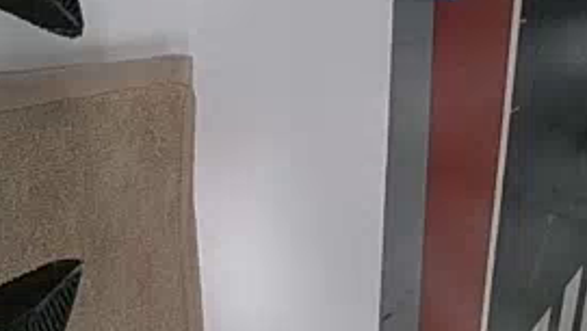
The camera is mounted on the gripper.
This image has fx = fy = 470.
pixel column 468, row 293 vs pixel column 562, row 271, which is further away
Answer in JSON.
Answer:
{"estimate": "pixel column 562, row 271"}
pixel column 529, row 122 vs pixel column 237, row 89, which is further away
Answer in JSON.
Answer:
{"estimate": "pixel column 529, row 122"}
pixel column 53, row 137 vs pixel column 412, row 189, which is further away
Answer in JSON.
Answer:
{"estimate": "pixel column 412, row 189"}
Could you estimate how far pixel column 289, row 219 is from the camera, in m? No need to be exact. Answer in JSON.
Answer:
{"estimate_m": 0.4}
How far would I have to move to get from pixel column 529, row 122 to pixel column 237, row 89 in a straight line, in m? No need to be exact. Answer in JSON.
Answer:
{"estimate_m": 3.3}
how far is it pixel column 468, row 293 to pixel column 562, row 271
Measure in m. No need to be exact. Answer in JSON.
Answer:
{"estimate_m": 2.1}
